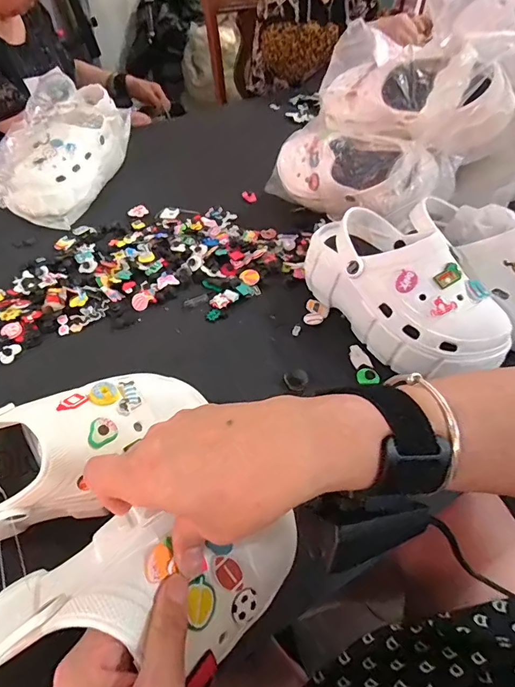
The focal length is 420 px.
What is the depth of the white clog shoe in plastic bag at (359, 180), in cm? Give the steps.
Edges: (276, 159), (448, 198)
Real size ≈ 26.1 cm
Size in pixels = √((448 − 276)² + (198 − 159)²) = 176 px
Depth = focal length × real size / size in pixels = 420 × 26.1 / 176 = 62.3 cm
